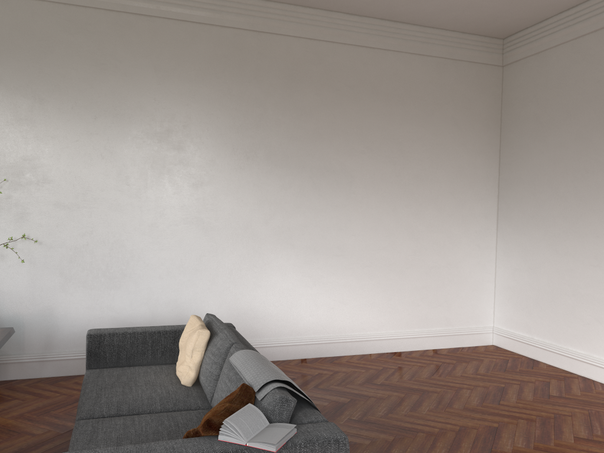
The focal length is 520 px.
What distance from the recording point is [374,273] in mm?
6330

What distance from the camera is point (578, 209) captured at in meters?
5.68

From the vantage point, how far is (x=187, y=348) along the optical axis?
3.87 metres

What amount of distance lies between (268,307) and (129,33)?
322 cm

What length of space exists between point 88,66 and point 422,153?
3890mm

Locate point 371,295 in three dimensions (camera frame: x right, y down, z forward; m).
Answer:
(0.84, 0.69, 6.33)

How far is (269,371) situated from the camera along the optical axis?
2.81m

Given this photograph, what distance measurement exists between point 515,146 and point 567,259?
1.61 m

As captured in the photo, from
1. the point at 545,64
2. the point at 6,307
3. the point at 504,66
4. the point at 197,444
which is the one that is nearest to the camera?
the point at 197,444

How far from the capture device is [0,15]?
4.91 m

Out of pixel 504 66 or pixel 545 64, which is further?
pixel 504 66

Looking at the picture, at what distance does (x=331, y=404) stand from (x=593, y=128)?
3.95 metres

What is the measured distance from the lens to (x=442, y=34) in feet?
21.2

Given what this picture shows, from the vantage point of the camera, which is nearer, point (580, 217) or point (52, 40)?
point (52, 40)

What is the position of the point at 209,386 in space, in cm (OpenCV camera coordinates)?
(-63, 101, 356)

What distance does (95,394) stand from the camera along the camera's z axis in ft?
11.8

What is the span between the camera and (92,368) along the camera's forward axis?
428 centimetres

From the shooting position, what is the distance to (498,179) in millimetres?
6868

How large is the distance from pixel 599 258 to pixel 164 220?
14.9 feet

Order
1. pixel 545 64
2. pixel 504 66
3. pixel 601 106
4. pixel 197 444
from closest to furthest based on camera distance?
pixel 197 444 → pixel 601 106 → pixel 545 64 → pixel 504 66

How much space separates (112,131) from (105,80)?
1.67 ft

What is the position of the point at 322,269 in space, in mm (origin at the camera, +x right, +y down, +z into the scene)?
(244, 373, 6105)
